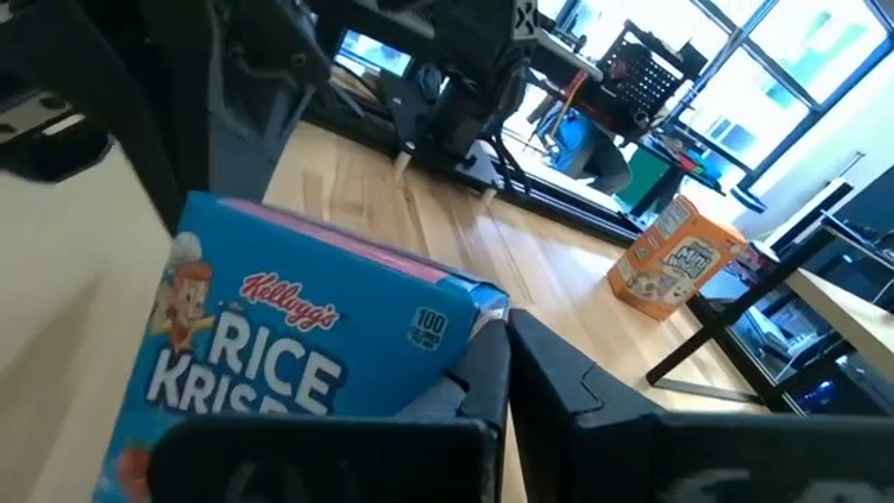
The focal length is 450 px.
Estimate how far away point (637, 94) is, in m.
2.24
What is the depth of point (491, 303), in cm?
9.7
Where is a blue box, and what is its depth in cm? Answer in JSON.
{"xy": [309, 322], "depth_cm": 9.8}
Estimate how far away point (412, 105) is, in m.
0.53
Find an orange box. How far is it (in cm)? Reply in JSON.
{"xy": [685, 249], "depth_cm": 46.0}
